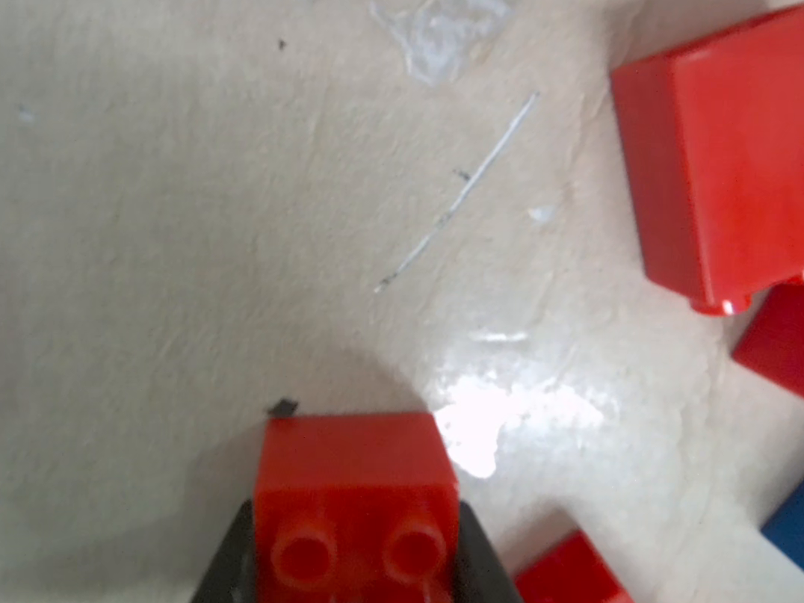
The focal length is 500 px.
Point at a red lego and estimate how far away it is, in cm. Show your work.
Location: (749, 110)
Edges: (734, 26), (781, 282)
Apparent size = sqrt((781 - 734)^2 + (282 - 26)^2) = 260 px
Real size: about 4.0 cm
Distance = focal length * real size / apparent size = 500 * 4.0 / 260 = 7.7 cm
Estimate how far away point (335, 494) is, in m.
0.074
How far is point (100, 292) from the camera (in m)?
0.086
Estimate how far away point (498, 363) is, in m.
0.098
